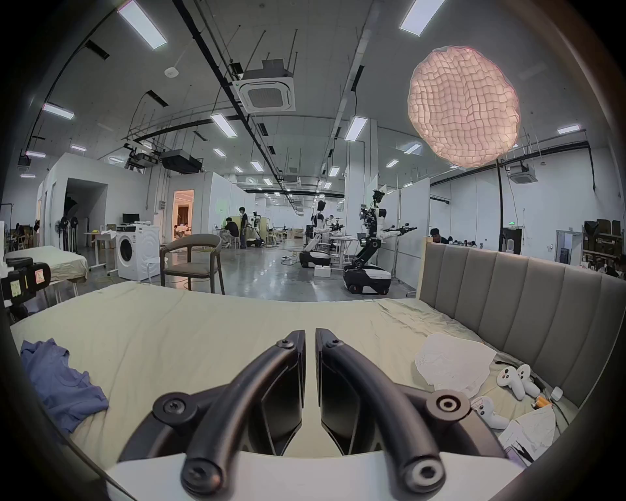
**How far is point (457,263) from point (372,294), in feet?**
6.3 ft

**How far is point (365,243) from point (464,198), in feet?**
23.5 ft

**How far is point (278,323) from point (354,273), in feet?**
6.4 ft

